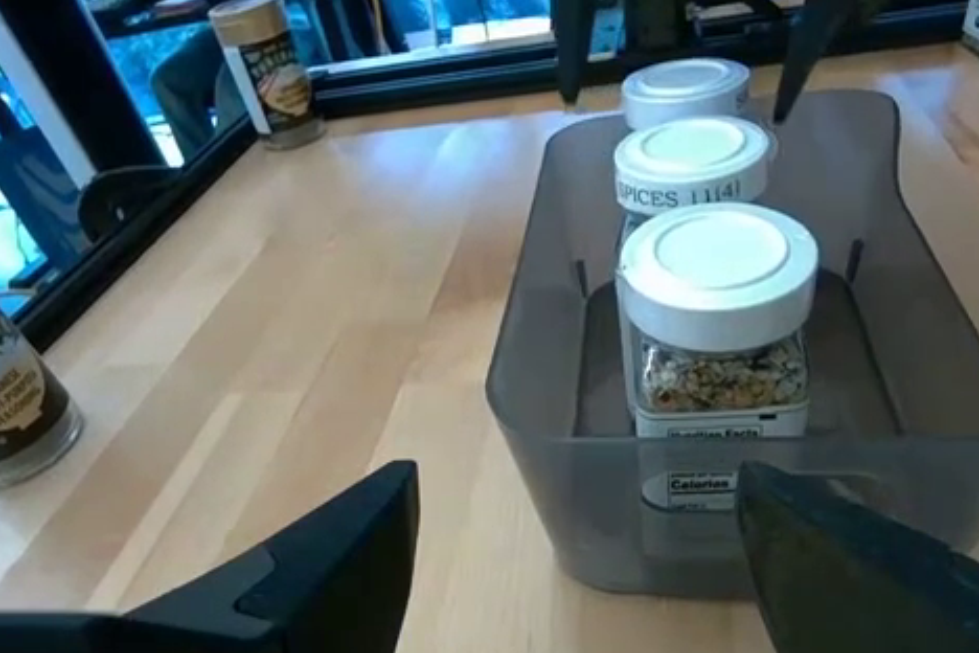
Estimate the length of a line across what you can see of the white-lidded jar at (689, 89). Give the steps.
Real size ≈ 4.3 cm
Opposite edges: (621, 100), (747, 81)
Size in the image = √((747 − 621)² + (100 − 81)²) = 127 px
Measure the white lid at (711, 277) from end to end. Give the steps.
Real size ≈ 4.2 cm
Opposite edges: (618, 277), (812, 277)
Size in the image = 812 − 618 = 194 px
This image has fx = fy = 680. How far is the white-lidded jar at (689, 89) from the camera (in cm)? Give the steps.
Depth = focal length × real size / size in the image = 680 × 4.3 / 127 = 23.0 cm
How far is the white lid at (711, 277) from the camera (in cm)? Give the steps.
Depth = focal length × real size / size in the image = 680 × 4.2 / 194 = 14.7 cm
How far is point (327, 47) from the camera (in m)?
2.08
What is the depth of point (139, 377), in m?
0.36
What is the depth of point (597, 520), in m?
0.19
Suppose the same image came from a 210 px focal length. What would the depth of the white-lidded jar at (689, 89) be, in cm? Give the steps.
Depth = focal length × real size / size in the image = 210 × 4.3 / 127 = 7.1 cm
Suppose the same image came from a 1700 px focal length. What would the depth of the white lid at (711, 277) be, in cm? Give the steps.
Depth = focal length × real size / size in the image = 1700 × 4.2 / 194 = 36.8 cm
